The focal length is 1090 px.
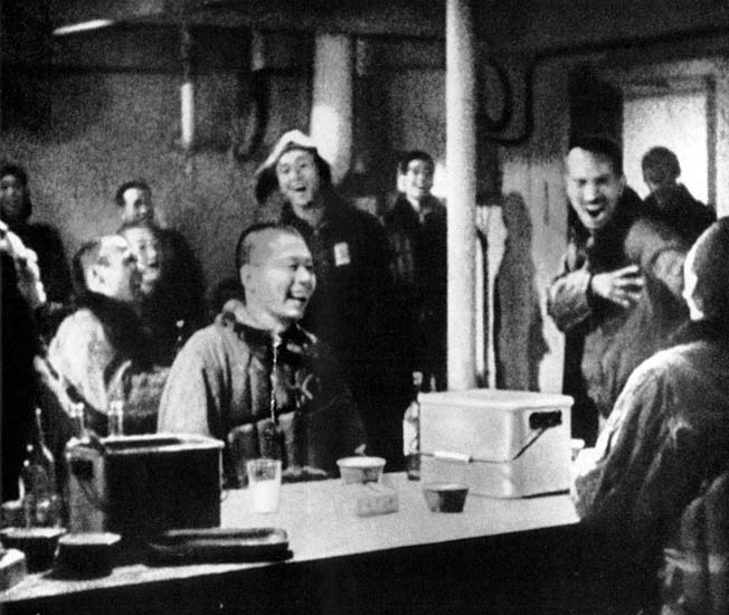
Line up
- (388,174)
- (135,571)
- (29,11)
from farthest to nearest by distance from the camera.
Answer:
(388,174)
(29,11)
(135,571)

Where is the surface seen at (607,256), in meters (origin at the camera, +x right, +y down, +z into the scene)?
(0.83, -0.17, 3.73)

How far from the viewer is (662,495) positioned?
350cm

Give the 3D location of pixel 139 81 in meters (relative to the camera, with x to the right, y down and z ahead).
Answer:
(-0.70, -0.70, 3.37)

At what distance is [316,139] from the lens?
12.1 ft

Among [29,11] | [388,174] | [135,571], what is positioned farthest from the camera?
[388,174]

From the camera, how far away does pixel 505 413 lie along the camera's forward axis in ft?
10.9

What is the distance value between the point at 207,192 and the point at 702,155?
63.1 inches

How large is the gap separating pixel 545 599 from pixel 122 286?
62.6 inches

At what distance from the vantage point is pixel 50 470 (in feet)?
10.6

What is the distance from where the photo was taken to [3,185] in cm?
321

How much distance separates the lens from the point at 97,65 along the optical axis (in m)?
3.32

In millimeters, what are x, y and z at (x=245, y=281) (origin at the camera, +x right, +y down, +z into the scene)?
(-394, -87, 3609)

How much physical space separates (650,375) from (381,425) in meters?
0.94

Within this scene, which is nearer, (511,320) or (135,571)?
(135,571)

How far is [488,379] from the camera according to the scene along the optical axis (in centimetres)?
401

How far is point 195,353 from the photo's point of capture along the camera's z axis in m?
3.50

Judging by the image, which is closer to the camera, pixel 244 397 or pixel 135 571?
pixel 135 571

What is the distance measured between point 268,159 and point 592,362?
1310 mm

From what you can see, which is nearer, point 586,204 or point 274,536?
point 274,536

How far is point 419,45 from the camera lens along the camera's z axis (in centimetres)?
383

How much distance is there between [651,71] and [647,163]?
12.0 inches

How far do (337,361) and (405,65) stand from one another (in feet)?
3.50
